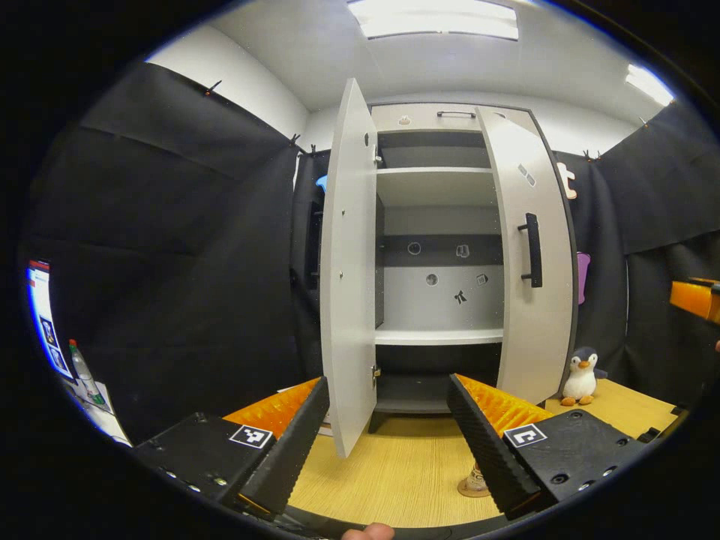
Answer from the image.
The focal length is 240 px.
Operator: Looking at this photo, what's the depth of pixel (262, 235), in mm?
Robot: ~948 mm.
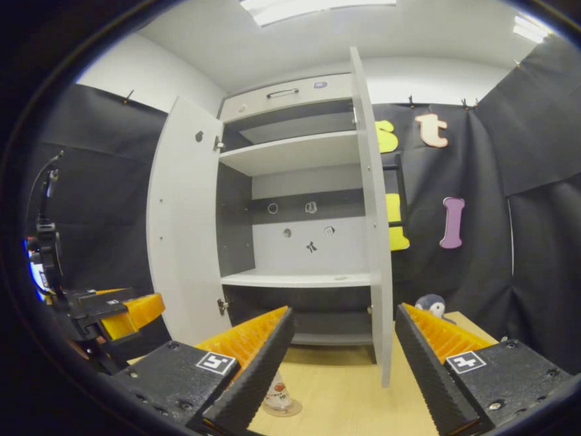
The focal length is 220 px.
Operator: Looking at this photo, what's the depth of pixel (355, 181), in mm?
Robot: ~788 mm.
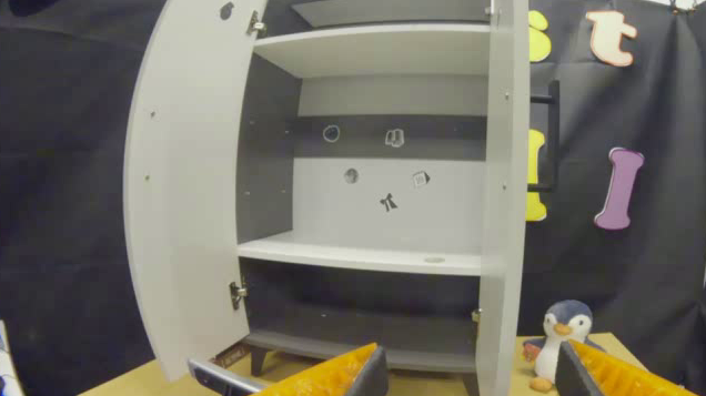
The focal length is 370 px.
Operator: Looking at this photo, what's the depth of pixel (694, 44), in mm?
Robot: ~712 mm.
